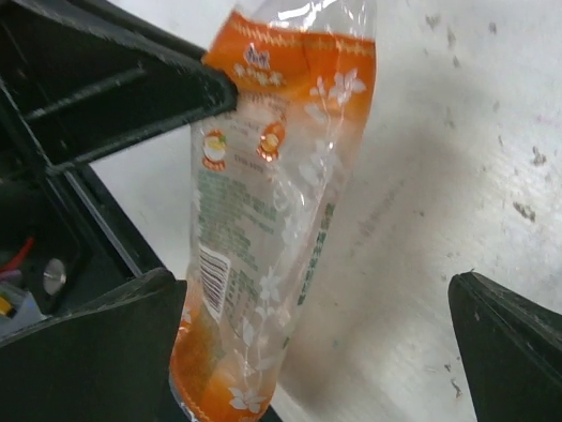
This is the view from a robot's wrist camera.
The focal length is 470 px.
Operator: Guess how far the surface at (57, 161) is from the lens.
(1) 0.193 metres
(2) 0.379 metres
Robot: (1)
Operator: distance camera the surface at (393, 133)
(1) 0.131 metres
(2) 0.238 metres
Robot: (2)
Operator: What distance is the surface at (36, 161) from the camera at?
(1) 0.192 metres
(2) 0.275 metres
Robot: (1)
Operator: Range to the surface at (35, 6)?
(1) 0.168 metres
(2) 0.368 metres
Robot: (1)
